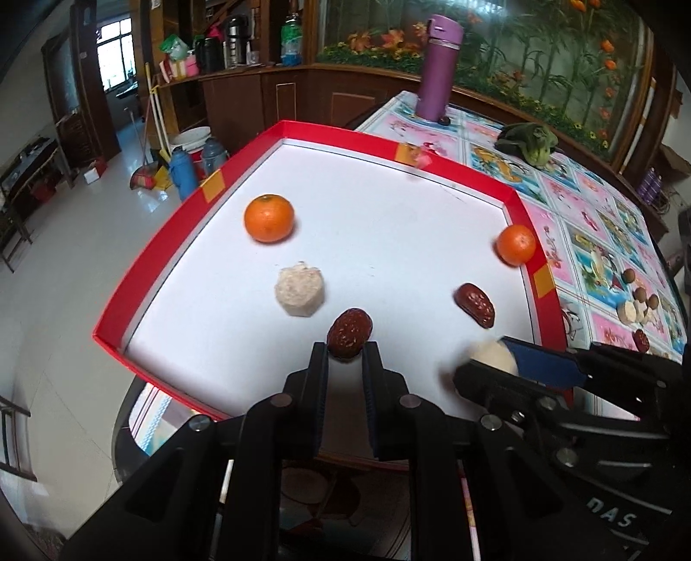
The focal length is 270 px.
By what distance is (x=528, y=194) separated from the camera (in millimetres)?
274

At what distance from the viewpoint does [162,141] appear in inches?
52.70

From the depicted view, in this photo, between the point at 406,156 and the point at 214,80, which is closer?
the point at 406,156

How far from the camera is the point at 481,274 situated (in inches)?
6.82

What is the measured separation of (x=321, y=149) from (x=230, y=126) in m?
1.359

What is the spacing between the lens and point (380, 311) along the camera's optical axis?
145 mm

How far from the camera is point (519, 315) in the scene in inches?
6.15

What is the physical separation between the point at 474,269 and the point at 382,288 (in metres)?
0.076

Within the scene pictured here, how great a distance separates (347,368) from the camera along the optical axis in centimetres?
12.4

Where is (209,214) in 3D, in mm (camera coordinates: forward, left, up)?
(170, 96, 50)

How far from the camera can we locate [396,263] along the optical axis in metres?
0.167

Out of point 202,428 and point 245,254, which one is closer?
point 202,428

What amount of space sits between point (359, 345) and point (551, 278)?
149 mm

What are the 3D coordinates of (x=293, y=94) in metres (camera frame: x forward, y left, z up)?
(1.082, 0.248, 0.967)

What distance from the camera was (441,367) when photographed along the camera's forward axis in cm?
12.9

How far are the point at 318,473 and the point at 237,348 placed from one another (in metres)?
0.073

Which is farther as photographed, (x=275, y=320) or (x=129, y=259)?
(x=129, y=259)

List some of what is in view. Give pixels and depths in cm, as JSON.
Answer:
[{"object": "pale round cake", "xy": [299, 291], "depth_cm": 12.6}, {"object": "red-rimmed tray", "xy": [172, 241], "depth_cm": 14.1}, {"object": "green vegetable", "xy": [529, 140], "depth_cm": 31.5}, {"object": "red date", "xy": [475, 304], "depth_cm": 14.2}, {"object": "purple bottle", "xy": [436, 69], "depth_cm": 32.7}]
